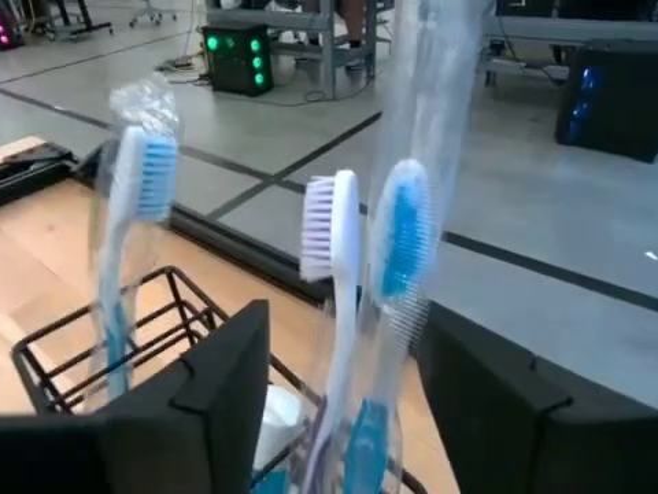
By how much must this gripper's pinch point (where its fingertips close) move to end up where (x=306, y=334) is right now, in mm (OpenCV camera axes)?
(-20, 42, 194)

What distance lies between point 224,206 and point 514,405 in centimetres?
210.0

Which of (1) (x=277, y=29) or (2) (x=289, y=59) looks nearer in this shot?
(1) (x=277, y=29)

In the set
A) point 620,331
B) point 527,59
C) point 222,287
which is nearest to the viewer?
point 222,287

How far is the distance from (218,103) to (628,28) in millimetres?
2512

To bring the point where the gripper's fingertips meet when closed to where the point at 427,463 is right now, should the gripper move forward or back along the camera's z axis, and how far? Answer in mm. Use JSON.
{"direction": "forward", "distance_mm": 121}

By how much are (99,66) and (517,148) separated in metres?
4.010

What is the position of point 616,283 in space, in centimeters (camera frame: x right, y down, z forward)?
(98.2, 12.4, 157.0)

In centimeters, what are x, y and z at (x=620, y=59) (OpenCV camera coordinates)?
(135.6, -87.2, 212.4)

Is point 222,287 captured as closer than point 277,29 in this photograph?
Yes

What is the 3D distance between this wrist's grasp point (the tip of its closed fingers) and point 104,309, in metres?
0.094

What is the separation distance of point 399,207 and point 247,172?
2342 mm

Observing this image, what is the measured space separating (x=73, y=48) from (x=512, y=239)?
207.83 inches

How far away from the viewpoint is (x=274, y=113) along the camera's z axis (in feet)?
9.952

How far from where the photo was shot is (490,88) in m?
3.221

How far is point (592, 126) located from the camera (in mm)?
2328

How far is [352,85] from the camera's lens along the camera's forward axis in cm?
343.3

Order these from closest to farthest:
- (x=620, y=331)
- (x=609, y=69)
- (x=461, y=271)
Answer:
(x=620, y=331), (x=461, y=271), (x=609, y=69)

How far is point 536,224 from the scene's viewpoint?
1.864 meters

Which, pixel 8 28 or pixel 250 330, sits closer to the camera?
pixel 250 330

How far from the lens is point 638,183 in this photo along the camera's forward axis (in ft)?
6.873

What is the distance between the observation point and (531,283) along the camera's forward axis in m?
1.587

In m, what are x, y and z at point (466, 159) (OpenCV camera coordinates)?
(0.715, -0.455, 2.355)

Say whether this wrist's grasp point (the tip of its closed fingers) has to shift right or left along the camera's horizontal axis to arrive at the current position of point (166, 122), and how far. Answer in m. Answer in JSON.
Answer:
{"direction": "left", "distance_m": 0.051}

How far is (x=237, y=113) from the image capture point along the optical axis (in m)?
3.093

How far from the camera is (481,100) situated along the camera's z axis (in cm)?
303.4

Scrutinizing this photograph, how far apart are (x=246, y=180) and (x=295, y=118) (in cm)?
86.0
